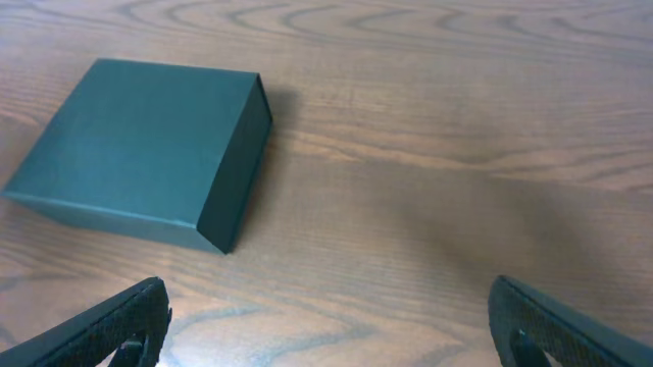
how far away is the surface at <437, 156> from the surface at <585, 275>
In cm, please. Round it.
Around 18 centimeters.
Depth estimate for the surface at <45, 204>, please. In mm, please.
Roughly 301 millimeters.
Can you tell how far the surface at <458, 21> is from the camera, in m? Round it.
About 0.49 meters from the camera.
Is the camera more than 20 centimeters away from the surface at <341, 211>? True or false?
True.
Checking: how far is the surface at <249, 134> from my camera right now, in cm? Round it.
Estimated at 35 centimeters.
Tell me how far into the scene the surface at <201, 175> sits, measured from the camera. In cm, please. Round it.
The depth is 29 centimeters.
